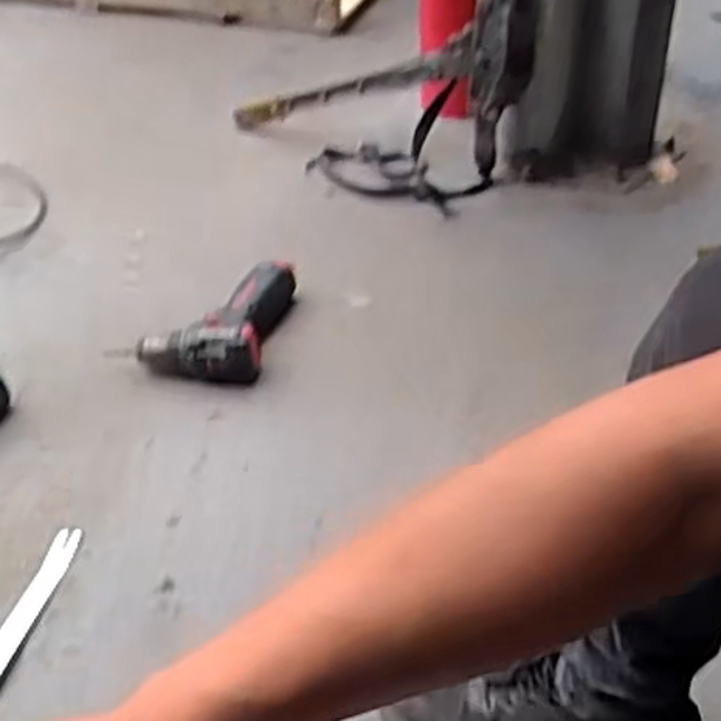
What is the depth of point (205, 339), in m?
1.138
